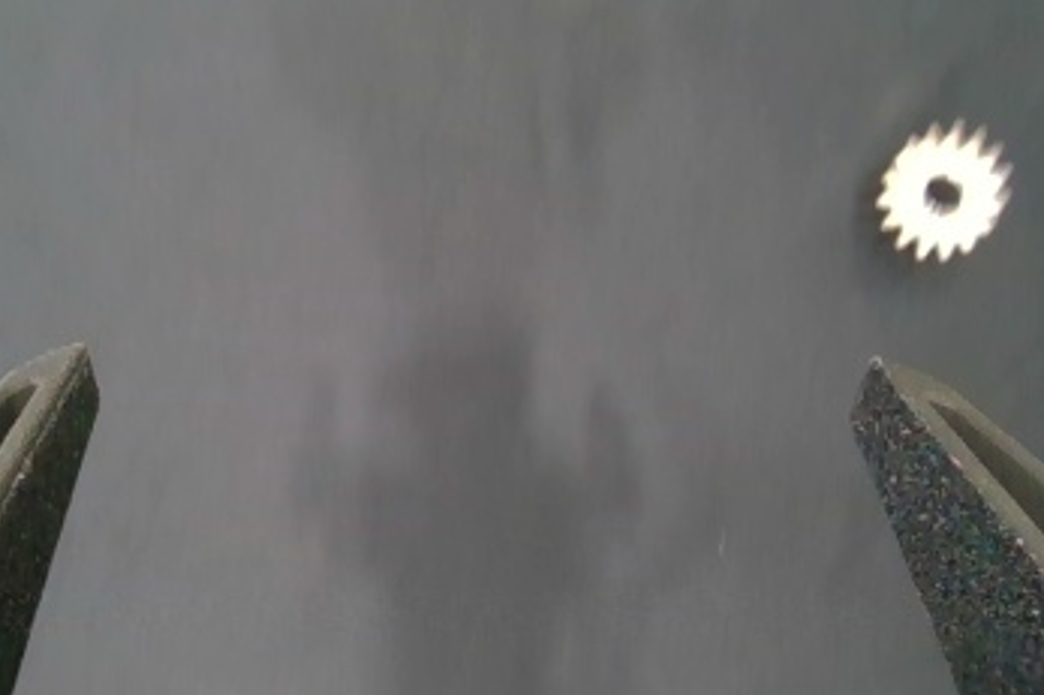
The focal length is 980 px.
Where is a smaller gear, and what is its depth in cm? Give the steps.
Position in the image: (946, 182)
Endpoints: (902, 151), (983, 232)
Size in the image = √((983 − 902)² + (232 − 151)²) = 115 px
True size ≈ 4.1 cm
Distance = focal length × true size / size in the image = 980 × 4.1 / 115 = 34.9 cm
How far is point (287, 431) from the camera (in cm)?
39.5
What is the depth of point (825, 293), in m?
0.37
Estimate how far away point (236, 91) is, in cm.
38.2
